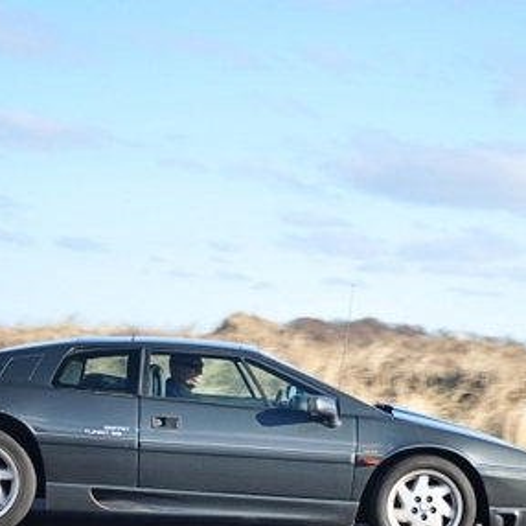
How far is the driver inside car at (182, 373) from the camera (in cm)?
972.7
